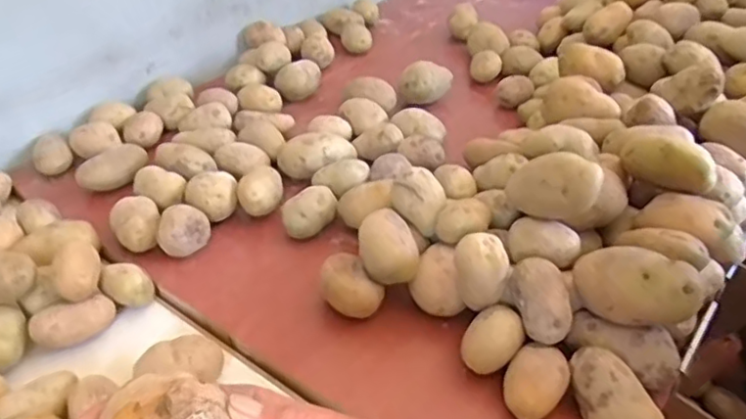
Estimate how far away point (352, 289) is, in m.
0.586
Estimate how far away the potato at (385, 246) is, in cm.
60.1
